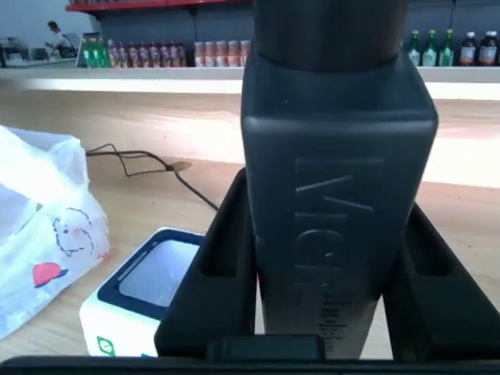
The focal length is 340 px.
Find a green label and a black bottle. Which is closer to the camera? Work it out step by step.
Green label: at (105, 344), depth ≈ 26.1 cm
Black bottle: at (339, 128), depth ≈ 5.7 cm
Comparison: 5.7 < 26.1
Answer: black bottle
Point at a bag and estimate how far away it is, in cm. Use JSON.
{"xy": [33, 225], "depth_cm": 36.2}
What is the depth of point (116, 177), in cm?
61.3
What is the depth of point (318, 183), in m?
0.065
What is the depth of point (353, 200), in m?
0.067
